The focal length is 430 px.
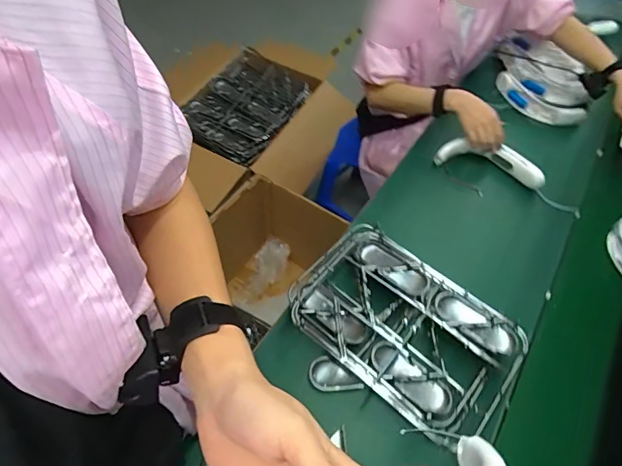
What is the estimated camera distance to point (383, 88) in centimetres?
107.6

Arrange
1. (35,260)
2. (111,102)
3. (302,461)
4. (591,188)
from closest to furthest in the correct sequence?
(35,260), (111,102), (302,461), (591,188)

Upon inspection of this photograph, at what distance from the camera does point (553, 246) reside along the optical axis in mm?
1012

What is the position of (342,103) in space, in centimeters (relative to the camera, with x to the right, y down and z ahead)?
(12.4, -51.8, 173.0)

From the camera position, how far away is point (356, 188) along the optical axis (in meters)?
1.765

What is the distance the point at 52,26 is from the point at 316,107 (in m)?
1.685

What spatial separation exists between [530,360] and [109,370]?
106.6 cm

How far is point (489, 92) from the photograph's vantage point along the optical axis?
121.0 centimetres

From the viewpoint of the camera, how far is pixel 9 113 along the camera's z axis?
0.578 feet

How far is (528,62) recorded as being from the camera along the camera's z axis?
1182mm

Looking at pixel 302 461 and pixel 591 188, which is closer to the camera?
pixel 302 461

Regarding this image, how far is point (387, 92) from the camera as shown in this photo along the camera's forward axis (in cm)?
108.3

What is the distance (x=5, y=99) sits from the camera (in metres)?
0.171

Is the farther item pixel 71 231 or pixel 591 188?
pixel 591 188

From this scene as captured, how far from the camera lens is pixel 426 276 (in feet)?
2.463

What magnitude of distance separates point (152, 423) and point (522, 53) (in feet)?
4.080

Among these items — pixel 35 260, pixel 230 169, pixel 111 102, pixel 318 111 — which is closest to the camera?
pixel 35 260

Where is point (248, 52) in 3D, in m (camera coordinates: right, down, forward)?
(-0.244, -0.711, 1.706)

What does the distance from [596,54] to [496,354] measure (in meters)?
0.856

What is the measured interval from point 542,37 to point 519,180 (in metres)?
0.421

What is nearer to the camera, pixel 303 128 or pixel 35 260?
pixel 35 260

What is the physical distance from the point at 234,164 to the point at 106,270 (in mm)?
1255

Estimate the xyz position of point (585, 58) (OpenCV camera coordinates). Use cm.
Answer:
(69.8, -44.3, 110.5)
